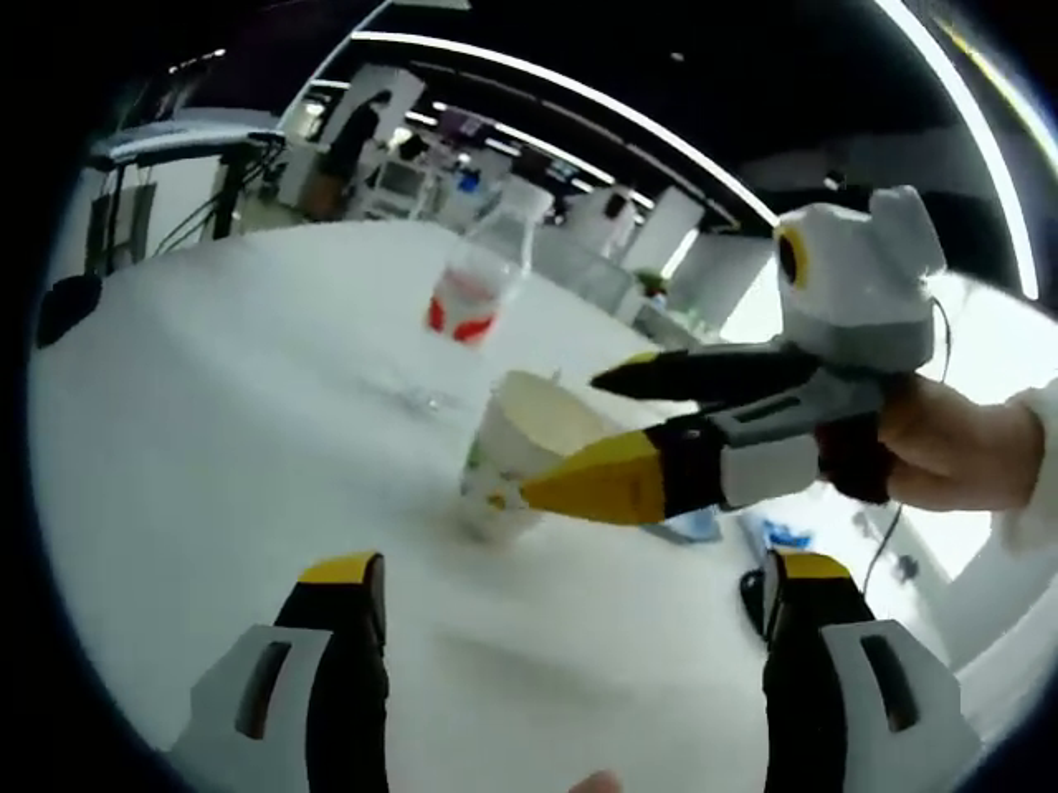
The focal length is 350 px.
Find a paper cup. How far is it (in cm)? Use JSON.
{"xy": [508, 438], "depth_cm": 15.5}
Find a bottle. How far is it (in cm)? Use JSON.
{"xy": [486, 268], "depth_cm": 20.3}
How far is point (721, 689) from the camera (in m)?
0.16
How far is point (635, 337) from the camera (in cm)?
100.7
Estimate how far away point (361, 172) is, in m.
2.19
